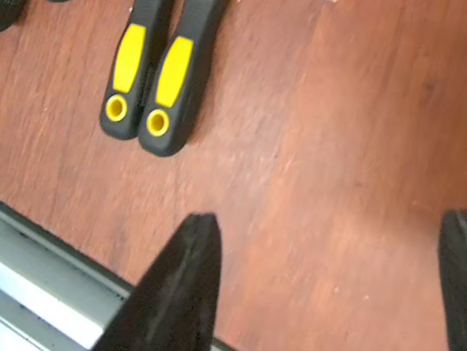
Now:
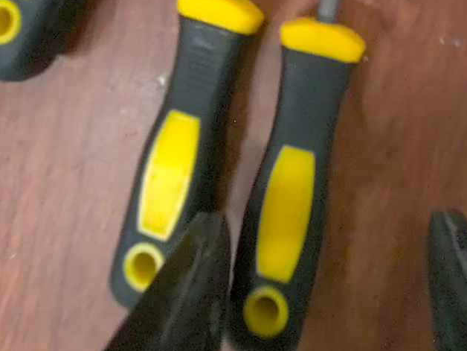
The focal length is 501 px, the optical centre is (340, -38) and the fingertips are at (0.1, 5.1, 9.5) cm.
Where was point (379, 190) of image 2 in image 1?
[241, 75]
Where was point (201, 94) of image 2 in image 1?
[147, 15]
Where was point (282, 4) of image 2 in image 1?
out of view
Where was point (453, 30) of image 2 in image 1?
out of view
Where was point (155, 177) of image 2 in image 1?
[122, 59]
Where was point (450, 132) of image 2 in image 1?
[281, 43]
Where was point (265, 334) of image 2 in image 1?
[155, 135]
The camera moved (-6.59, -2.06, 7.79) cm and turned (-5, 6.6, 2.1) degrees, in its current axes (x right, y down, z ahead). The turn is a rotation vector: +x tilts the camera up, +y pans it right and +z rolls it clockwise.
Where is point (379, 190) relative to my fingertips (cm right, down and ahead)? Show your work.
Same point in image 1: (241, 75)
Lens distortion: small
Without the rotation = (241, 75) rotated by (5, -6.6, -2.1) degrees = (185, 37)
Disparity in x = 185 - 379 = -194 px
Pixels from centre = 185 - 340 = -155 px
Depth = (focal length * move right - pixels from centre * move ahead) / disparity = (501 * (-6.59) - (-155) * 7.79) / (-194) = (-3301.59 - (-1207.45)) / (-194) = -2094.14 / (-194) = 10.8 cm
Right of the camera ~ 0.8 cm
Down from the camera ~ 4.6 cm
Offset = (right, down, depth) - fingertips = (0.8, 4.6, 10.8) - (0.1, 5.1, 9.5) = (0.7, -0.5, 1.3) cm
If I closed now, would that point be between the fingertips? maybe
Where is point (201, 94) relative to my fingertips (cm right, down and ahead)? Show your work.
Same point in image 1: (147, 15)
Lens distortion: small
Without the rotation = (147, 15) rotated by (5, -6.6, -2.1) degrees = (80, -19)
Disparity in x = 80 - 201 = -121 px
Pixels from centre = 80 - 340 = -260 px
Depth = (focal length * move right - pixels from centre * move ahead) / disparity = (501 * (-6.59) - (-260) * 7.79) / (-121) = (-3301.59 - (-2025.4)) / (-121) = -1276.19 / (-121) = 10.5 cm
Right of the camera ~ -2.9 cm
Down from the camera ~ 2.6 cm
Offset = (right, down, depth) - fingertips = (-2.9, 2.6, 10.5) - (0.1, 5.1, 9.5) = (-3.0, -2.5, 1.0) cm
If I closed now, would that point be between the fingertips? no
